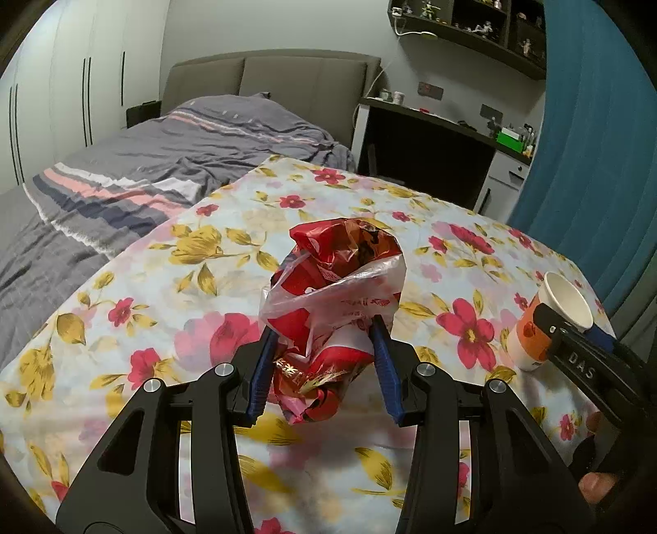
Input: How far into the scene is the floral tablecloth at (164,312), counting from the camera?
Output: approximately 174 millimetres
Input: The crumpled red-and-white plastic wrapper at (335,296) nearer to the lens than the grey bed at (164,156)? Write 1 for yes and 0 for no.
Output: 1
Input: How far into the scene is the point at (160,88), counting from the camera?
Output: approximately 1671 millimetres
